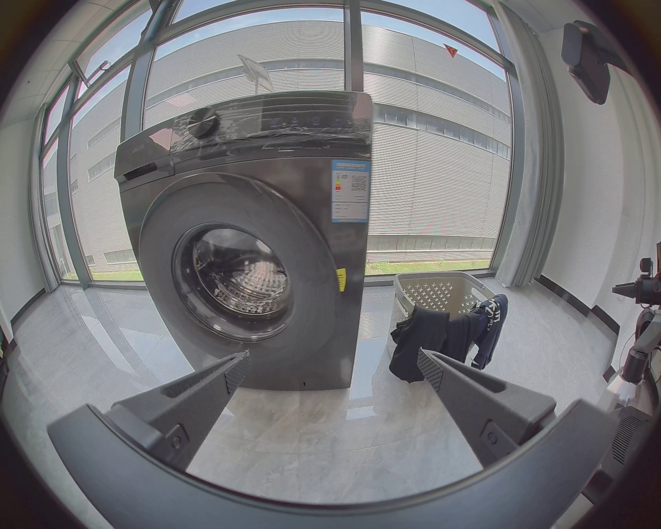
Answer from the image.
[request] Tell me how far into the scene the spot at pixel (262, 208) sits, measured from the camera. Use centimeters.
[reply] 27.2
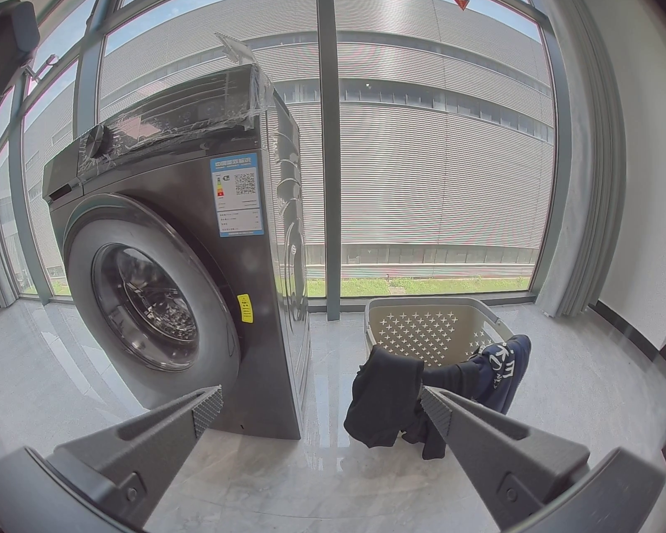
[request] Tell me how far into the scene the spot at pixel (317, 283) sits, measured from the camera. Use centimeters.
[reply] 118.9
